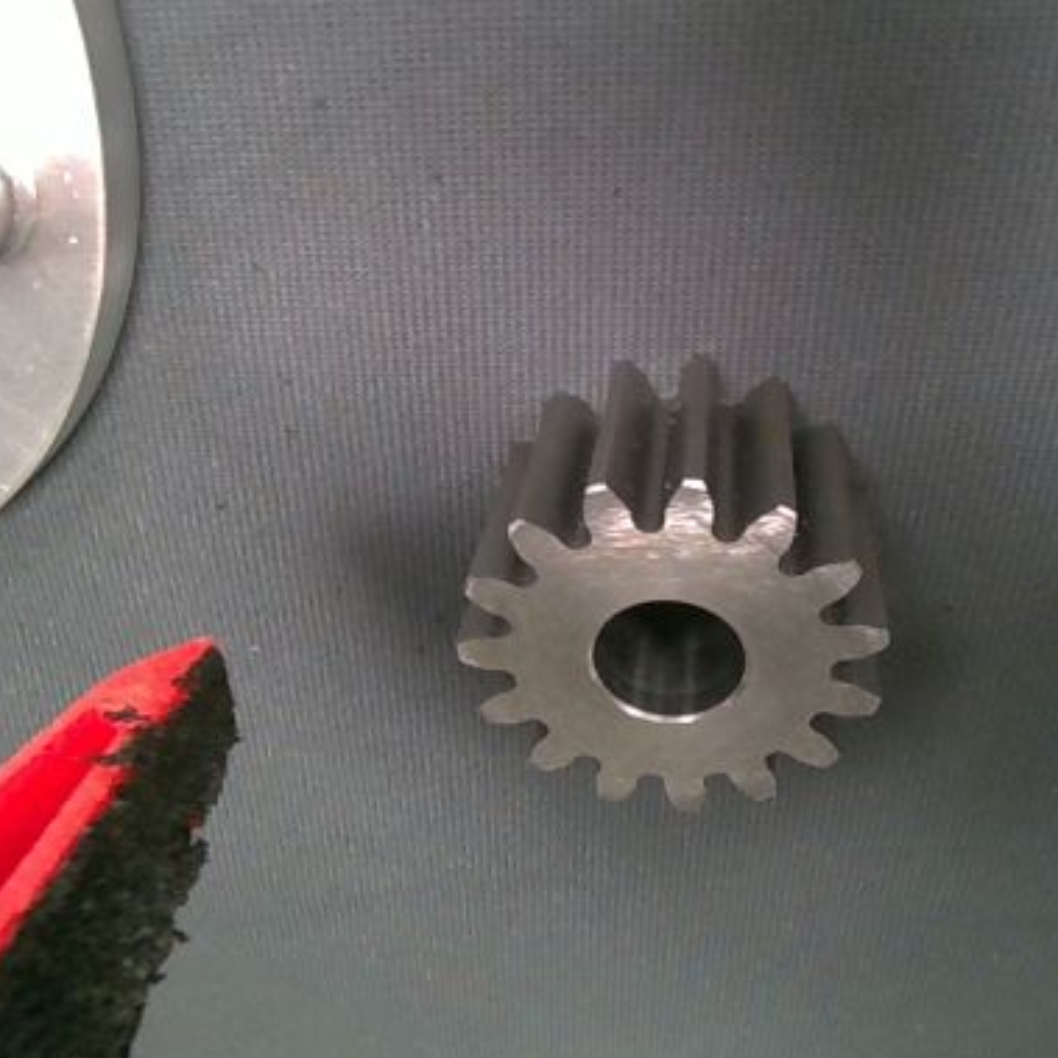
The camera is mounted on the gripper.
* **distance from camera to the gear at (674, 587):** 10.6 centimetres
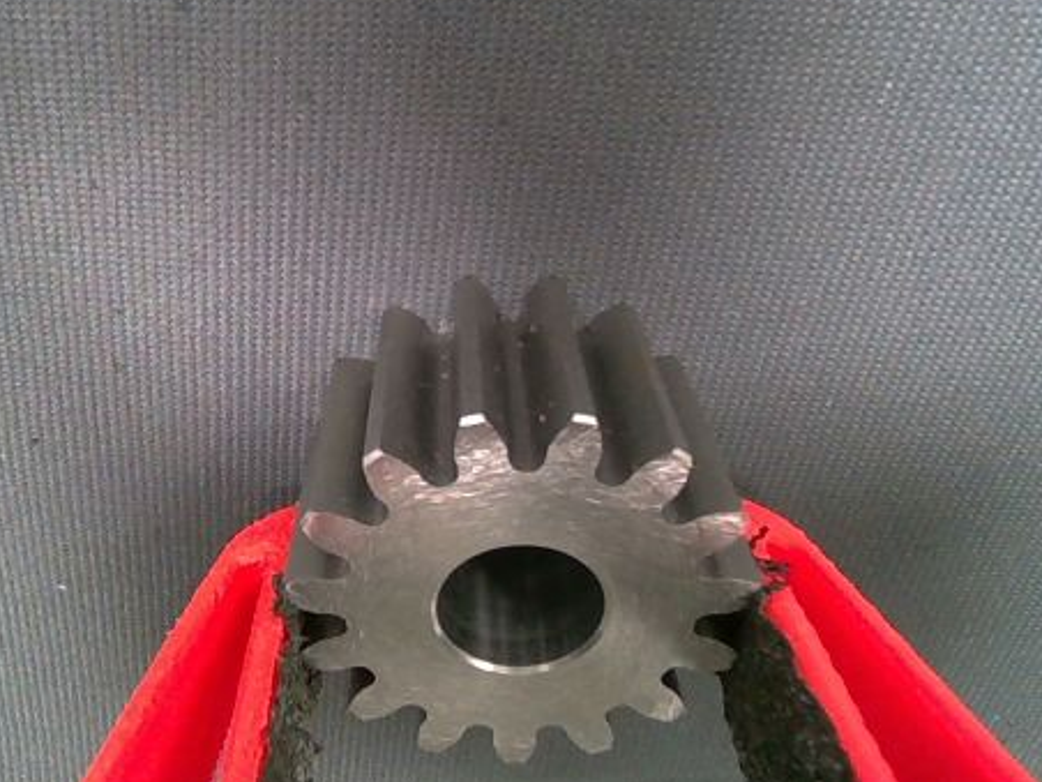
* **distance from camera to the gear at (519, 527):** 7.4 centimetres
